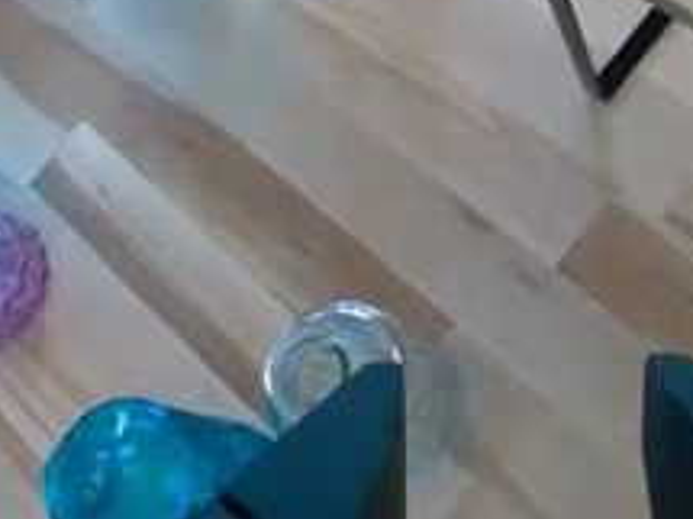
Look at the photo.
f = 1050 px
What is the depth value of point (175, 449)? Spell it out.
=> Thirty-nine centimetres
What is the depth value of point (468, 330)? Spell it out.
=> Forty-four centimetres
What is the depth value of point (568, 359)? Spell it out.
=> Forty-two centimetres
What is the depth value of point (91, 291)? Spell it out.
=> Fifty-two centimetres
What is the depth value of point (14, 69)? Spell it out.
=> Fifty-eight centimetres
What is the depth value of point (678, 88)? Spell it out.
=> Forty-three centimetres
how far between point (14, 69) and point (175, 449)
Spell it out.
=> Twenty-eight centimetres
